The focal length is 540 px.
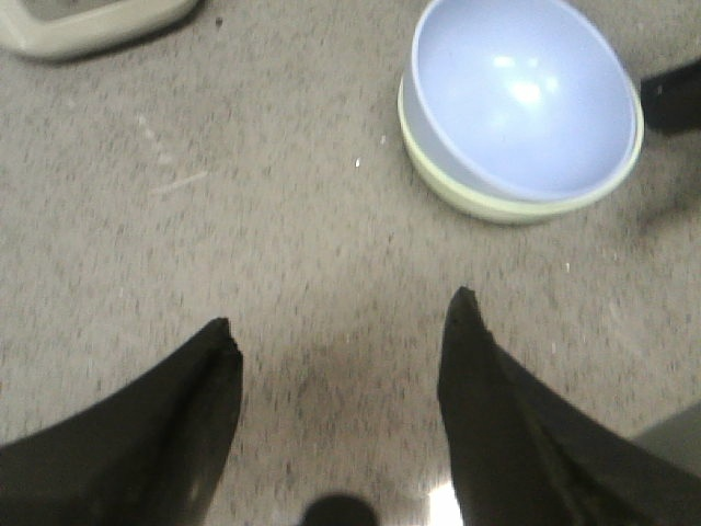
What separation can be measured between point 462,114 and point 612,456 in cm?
29.8

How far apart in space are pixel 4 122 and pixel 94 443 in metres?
0.360

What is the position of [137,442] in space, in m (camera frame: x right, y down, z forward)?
(-0.025, 0.024, 0.065)

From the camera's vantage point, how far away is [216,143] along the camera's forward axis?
34.7 cm

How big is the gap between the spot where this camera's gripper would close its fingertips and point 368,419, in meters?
0.179

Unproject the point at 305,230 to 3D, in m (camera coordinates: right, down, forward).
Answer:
(-0.028, -0.006, 0.325)

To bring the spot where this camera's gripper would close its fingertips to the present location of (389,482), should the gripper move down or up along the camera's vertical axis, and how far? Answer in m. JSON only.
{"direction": "down", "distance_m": 0.088}

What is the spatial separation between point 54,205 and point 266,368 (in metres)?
0.165

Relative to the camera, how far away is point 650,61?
37.7 centimetres

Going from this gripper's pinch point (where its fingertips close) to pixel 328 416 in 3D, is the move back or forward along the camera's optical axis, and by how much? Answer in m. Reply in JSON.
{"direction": "forward", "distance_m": 0.168}

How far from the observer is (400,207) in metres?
0.332

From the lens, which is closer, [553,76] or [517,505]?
[517,505]

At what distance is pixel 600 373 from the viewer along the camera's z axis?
0.967 feet

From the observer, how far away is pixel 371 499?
0.270 meters

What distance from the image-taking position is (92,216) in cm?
32.6

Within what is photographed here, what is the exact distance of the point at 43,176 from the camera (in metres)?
0.336

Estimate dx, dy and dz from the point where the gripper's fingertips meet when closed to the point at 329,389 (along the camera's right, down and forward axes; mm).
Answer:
(-11, 47, 174)

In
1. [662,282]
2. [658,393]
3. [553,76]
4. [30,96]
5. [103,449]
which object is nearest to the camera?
[103,449]

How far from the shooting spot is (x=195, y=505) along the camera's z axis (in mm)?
88

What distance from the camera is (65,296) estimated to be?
1.008 feet

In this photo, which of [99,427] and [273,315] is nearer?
[99,427]

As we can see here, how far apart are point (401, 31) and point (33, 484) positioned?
0.381 meters

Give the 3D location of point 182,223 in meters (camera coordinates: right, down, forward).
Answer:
(-0.101, -0.011, 0.325)

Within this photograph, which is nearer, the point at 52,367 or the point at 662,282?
the point at 52,367

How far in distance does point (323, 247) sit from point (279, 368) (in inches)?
2.93

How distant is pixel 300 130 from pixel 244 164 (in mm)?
43

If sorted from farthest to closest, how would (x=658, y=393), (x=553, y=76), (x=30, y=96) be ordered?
(x=30, y=96) > (x=553, y=76) > (x=658, y=393)
